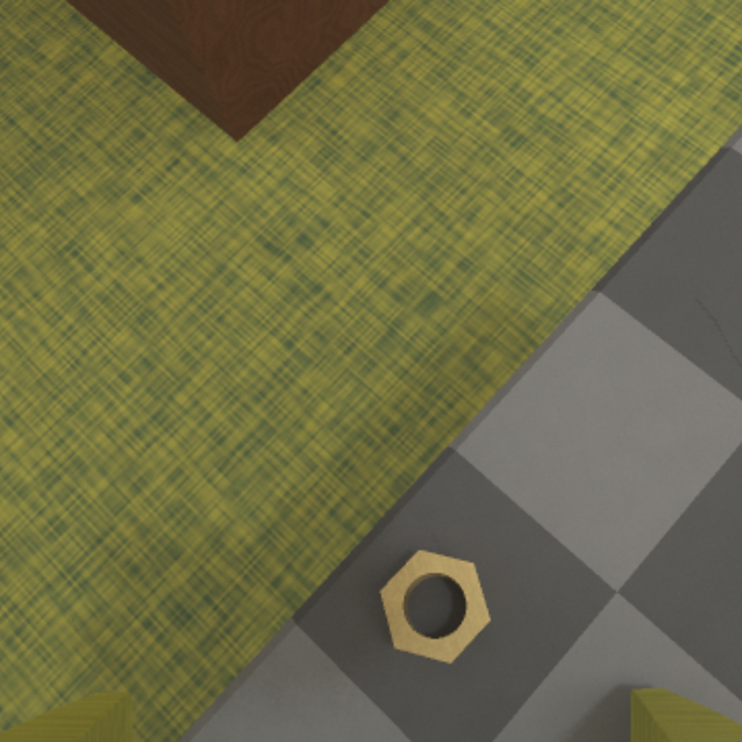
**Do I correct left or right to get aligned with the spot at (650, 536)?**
Right

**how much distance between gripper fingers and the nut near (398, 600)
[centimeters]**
2.0 cm

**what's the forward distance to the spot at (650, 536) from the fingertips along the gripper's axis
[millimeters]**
12 mm

